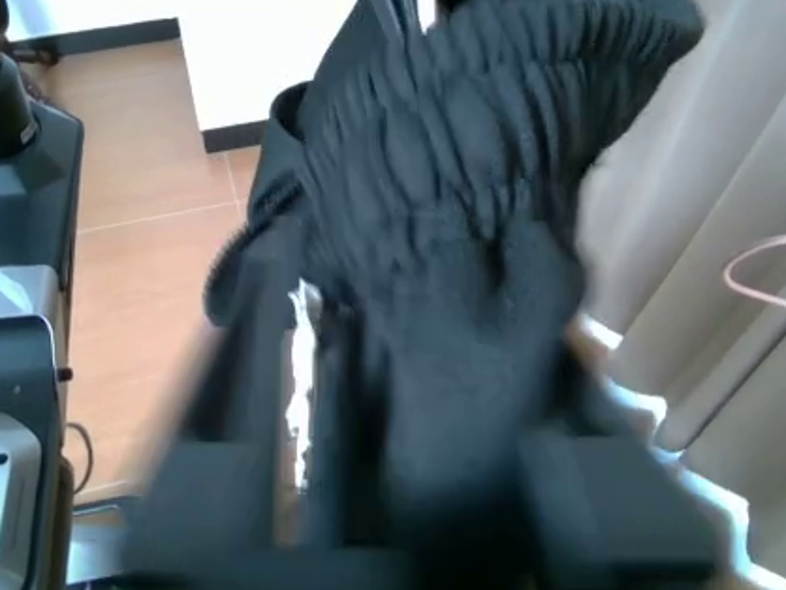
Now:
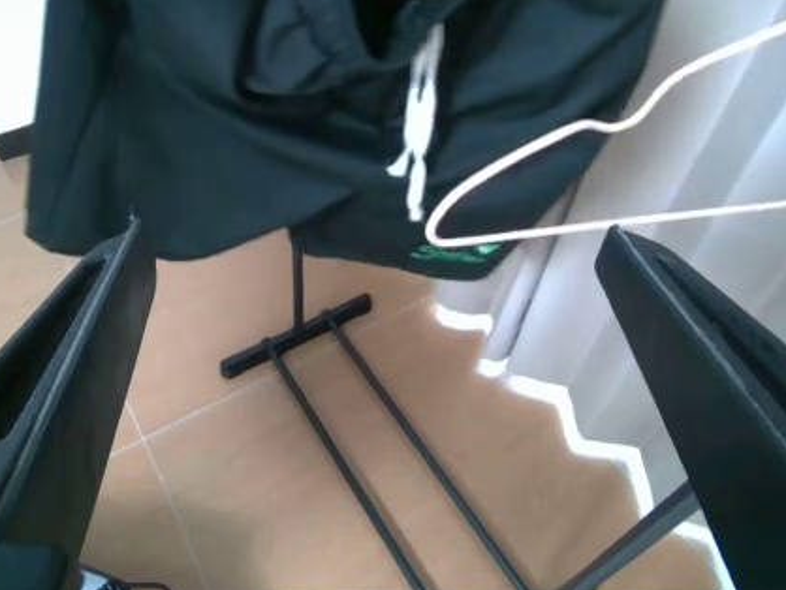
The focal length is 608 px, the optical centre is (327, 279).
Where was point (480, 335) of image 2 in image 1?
[650, 418]
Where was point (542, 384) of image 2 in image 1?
[722, 491]
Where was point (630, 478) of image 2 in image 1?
out of view
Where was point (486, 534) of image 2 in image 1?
out of view
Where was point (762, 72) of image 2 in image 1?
out of view
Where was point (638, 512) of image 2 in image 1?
out of view
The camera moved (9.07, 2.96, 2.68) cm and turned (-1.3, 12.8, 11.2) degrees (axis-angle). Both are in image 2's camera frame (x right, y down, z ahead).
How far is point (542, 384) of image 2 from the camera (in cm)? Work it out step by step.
In image 1: (722, 491)
Lens distortion: too large to triangulate
Depth ≈ 139.3 cm
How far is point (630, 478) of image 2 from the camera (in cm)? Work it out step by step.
In image 1: out of view, so can't triangulate
Depth ≈ 127.7 cm
